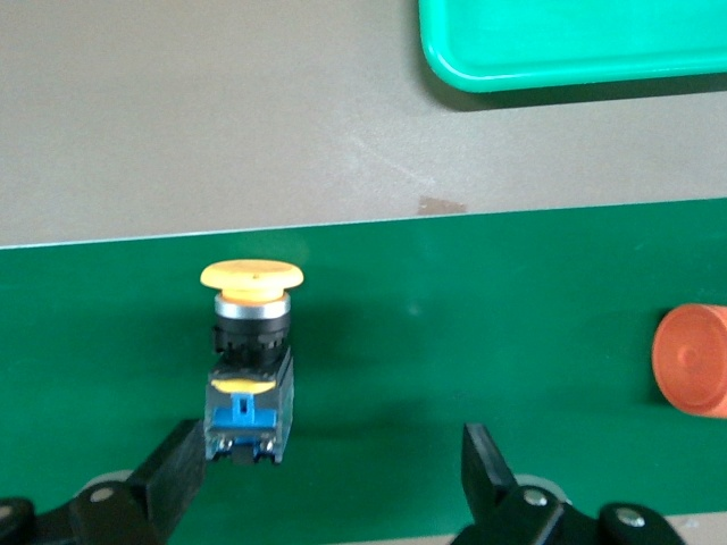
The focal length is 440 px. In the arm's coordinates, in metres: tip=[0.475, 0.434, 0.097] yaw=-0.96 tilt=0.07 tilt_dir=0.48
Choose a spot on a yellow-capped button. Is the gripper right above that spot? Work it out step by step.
Yellow-capped button: pixel (245, 281)
Spot straight below the gripper: (341, 403)
Offset right in the picture ≈ -0.033 m
Offset up in the picture ≈ 0.057 m
Picture right, in the arm's axes = (cos(yaw), sin(yaw)) = (cos(-0.96), sin(-0.96)) = (0.574, -0.819)
Picture up, in the arm's axes = (-sin(yaw), cos(yaw)) = (0.819, 0.574)
Move = offset right × picture right + offset up × picture up = -0.033 × (0.574, -0.819) + 0.057 × (0.819, 0.574) = (0.028, 0.060) m
Target = tip + move = (0.475, 0.434) + (0.028, 0.060) = (0.503, 0.494) m
Length of the move = √(0.028² + 0.060²) = 0.066 m
Lined up (within 0.02 m)? 0.066 ≥ 0.02, so no
